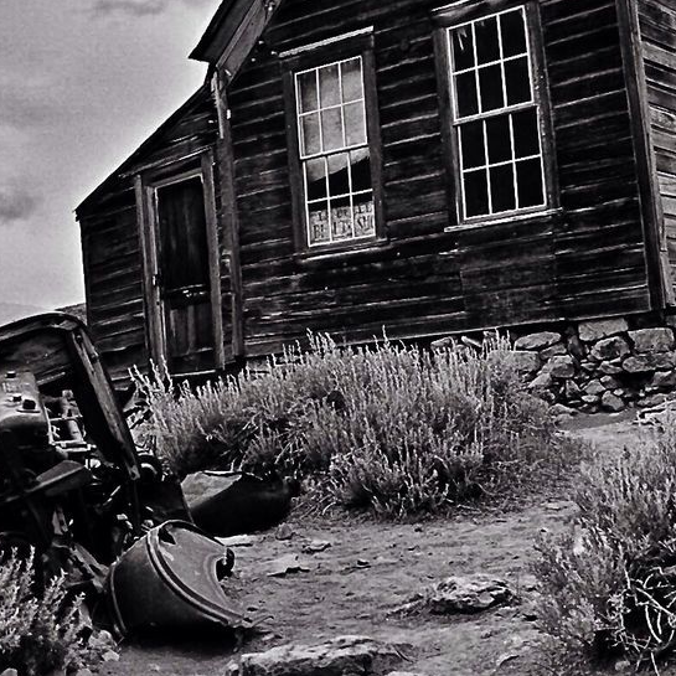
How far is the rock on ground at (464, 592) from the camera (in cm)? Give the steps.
Edge pixels: (425, 599), (513, 590)
Physical size ~ 36.9 cm
Apparent size = sqrt((513 - 425)**2 + (599 - 590)**2) = 88 px
Focal length ~ 1190 px
Depth = focal length * physical size / apparent size = 1190 * 36.9 / 88 = 499.0 cm
